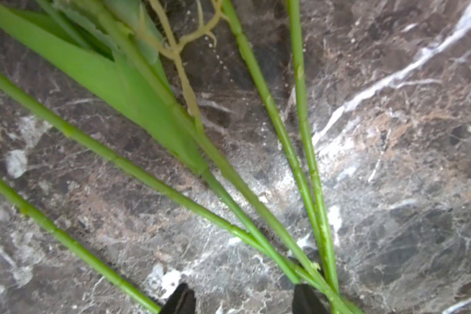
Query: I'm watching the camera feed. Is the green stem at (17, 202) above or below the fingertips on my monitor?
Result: above
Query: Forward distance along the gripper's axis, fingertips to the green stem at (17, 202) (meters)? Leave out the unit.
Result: 0.046
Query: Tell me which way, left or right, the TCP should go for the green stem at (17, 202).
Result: left
